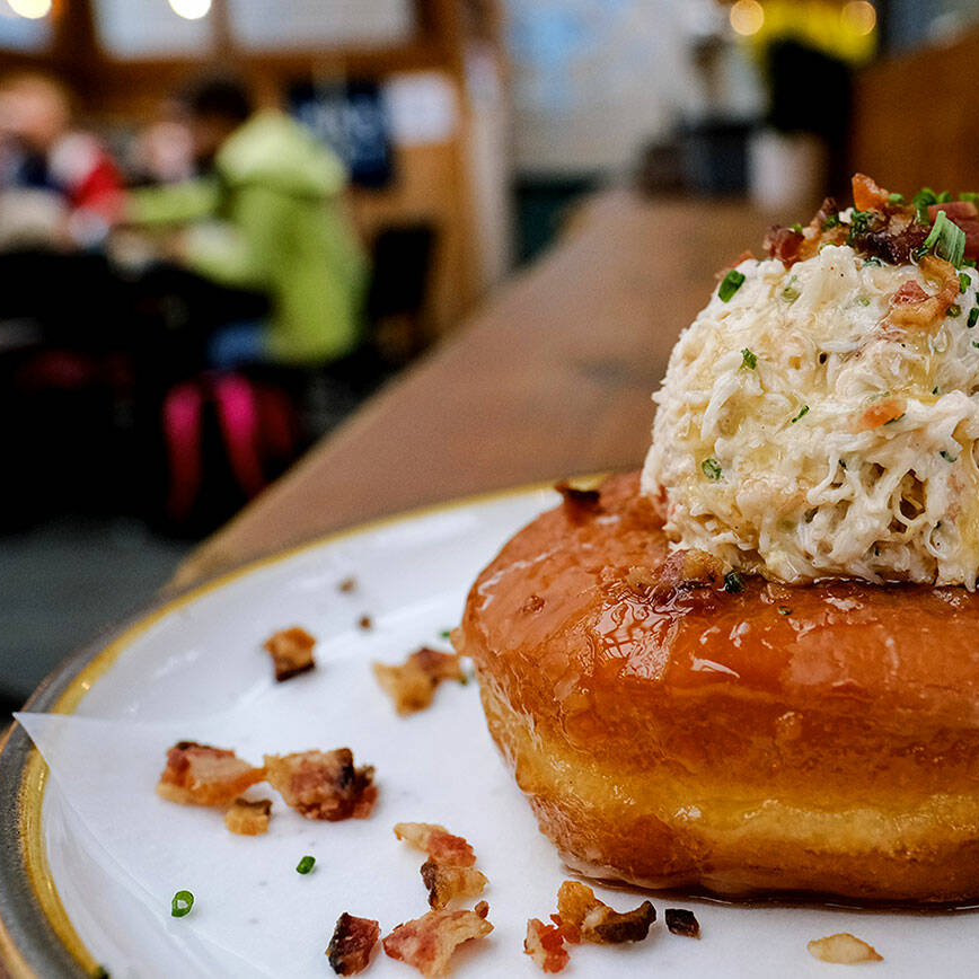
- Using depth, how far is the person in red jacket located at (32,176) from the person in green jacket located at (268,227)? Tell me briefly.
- roughly 1.72m
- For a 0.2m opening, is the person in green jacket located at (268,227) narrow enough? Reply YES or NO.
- NO
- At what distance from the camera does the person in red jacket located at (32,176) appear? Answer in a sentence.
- I'd say 4.68m.
